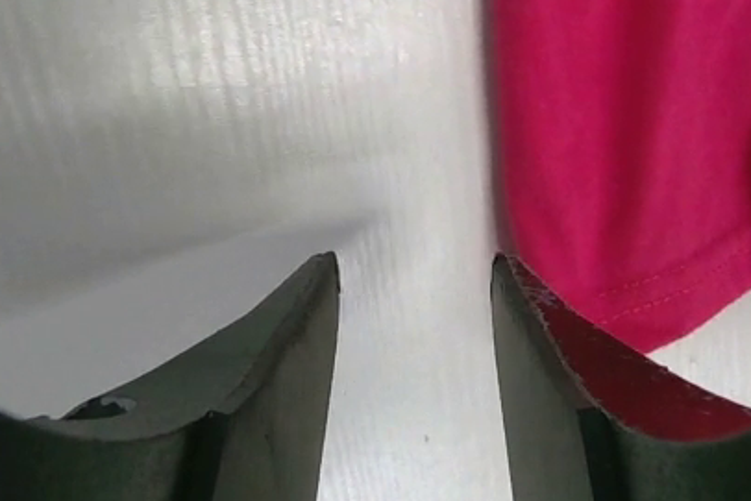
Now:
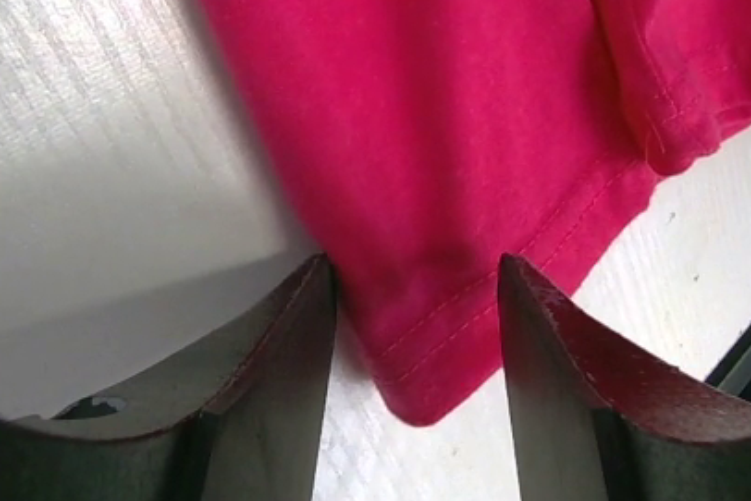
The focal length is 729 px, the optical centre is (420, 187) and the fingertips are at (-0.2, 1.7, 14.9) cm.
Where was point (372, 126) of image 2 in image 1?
[586, 136]
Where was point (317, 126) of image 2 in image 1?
[546, 124]
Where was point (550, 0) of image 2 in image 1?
[738, 83]
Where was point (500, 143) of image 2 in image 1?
[677, 180]
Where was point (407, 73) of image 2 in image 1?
[615, 104]
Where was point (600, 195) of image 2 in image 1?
[744, 250]
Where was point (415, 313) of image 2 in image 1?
[582, 293]
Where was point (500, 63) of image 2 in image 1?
[691, 119]
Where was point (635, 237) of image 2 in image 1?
out of view
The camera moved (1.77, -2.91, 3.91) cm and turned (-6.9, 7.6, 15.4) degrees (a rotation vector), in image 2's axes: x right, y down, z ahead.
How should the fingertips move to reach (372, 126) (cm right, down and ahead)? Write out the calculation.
In image 1: (586, 136)
Lens distortion: small
With the camera's turn undone = (586, 136) rotated by (6.9, -7.6, -15.4) degrees = (459, 20)
Shift in y = 20 - 126 = -106 px
Pixels from centre = 20 - 187 = -167 px
Depth = (focal length * move down - pixels from centre * move ahead) / shift = (729 * (-2.91) - (-167) * 3.91) / (-106) = (-2121.39 - (-652.97)) / (-106) = -1468.42 / (-106) = 13.9 cm
Right of the camera = (x - centre x) * depth / focal length = (372 - 420) * 13.9 / 729 = -0.9 cm
Down from the camera = (y - centre y) * depth / focal length = (126 - 187) * 13.9 / 729 = -1.2 cm
From the fingertips = (right, down, depth) - fingertips = (-0.9, -1.2, 13.9) - (-0.2, 1.7, 14.9) = (-0.7, -2.9, -1.0) cm
Is that point where the fingertips would close? no
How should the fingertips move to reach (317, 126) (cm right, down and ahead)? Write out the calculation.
In image 1: (546, 124)
Lens distortion: small
With the camera's turn undone = (546, 124) rotated by (6.9, -7.6, -15.4) degrees = (418, 18)
Shift in y = 18 - 126 = -108 px
Pixels from centre = 18 - 187 = -169 px
Depth = (focal length * move down - pixels from centre * move ahead) / shift = (729 * (-2.91) - (-169) * 3.91) / (-108) = (-2121.39 - (-660.79)) / (-108) = -1460.6 / (-108) = 13.5 cm
Right of the camera = (x - centre x) * depth / focal length = (317 - 420) * 13.5 / 729 = -1.9 cm
Down from the camera = (y - centre y) * depth / focal length = (126 - 187) * 13.5 / 729 = -1.1 cm
From the fingertips = (right, down, depth) - fingertips = (-1.9, -1.1, 13.5) - (-0.2, 1.7, 14.9) = (-1.7, -2.8, -1.4) cm
Is that point where the fingertips would close? no
